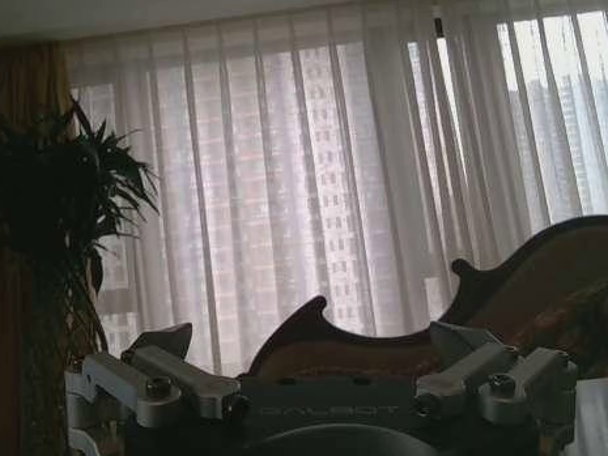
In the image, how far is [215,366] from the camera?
8.117ft

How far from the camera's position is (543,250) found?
1966mm

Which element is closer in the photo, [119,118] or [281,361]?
[281,361]

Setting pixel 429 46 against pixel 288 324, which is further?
pixel 429 46

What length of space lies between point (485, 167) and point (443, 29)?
762 millimetres

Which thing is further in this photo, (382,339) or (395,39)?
(395,39)

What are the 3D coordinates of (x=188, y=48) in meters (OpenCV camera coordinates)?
(-0.607, -0.946, 2.666)

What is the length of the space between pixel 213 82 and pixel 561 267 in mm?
1832

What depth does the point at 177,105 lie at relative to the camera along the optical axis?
8.684 ft

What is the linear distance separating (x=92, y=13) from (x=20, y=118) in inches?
25.11

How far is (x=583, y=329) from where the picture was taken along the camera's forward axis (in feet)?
5.527

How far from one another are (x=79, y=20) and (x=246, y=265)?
4.641 ft

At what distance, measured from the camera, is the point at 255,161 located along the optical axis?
261.7 cm

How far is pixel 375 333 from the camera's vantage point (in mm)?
2538

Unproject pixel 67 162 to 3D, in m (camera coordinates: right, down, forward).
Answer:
(-0.822, -0.227, 1.748)

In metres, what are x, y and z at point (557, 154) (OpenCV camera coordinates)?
(1.280, -0.372, 2.625)

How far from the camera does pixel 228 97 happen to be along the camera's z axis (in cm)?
264.6

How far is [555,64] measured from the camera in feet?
8.735

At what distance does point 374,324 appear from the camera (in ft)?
8.353

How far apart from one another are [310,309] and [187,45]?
5.171 feet

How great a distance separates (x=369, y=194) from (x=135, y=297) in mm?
1292
